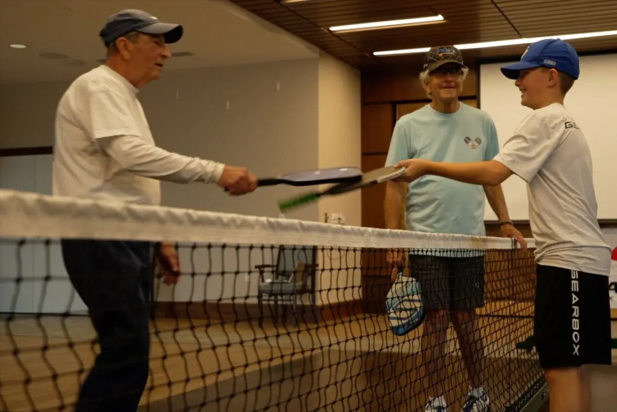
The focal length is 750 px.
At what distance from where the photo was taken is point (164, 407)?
3873 millimetres

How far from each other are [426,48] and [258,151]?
7.75 ft

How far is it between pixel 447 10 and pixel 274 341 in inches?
143

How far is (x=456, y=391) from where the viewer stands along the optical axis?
13.9ft

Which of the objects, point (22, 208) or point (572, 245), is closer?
point (22, 208)

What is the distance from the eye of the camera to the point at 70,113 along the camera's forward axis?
2.30 m

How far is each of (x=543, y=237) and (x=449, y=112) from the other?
1.04 m

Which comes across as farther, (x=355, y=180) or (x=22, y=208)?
(x=355, y=180)

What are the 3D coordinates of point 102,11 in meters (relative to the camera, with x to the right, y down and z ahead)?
(-1.93, -1.82, 7.05)

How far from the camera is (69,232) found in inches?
55.6

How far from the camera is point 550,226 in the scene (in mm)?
2512

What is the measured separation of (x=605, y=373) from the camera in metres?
5.19

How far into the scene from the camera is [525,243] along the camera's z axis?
12.1ft

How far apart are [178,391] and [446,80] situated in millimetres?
2402

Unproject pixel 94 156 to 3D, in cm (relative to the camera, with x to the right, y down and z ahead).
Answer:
(-65, -15, 228)

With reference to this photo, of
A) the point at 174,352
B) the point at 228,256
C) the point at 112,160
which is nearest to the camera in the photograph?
the point at 112,160

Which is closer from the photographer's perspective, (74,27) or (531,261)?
(531,261)

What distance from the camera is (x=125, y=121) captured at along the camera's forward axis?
2.28 meters

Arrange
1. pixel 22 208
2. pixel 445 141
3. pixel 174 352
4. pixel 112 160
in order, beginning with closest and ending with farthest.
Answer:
pixel 22 208 < pixel 112 160 < pixel 445 141 < pixel 174 352

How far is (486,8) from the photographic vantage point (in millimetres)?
7395

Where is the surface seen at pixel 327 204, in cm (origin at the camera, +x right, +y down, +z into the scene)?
(23, -2, 909)

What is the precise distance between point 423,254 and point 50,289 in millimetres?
8227

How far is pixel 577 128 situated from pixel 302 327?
5.92m
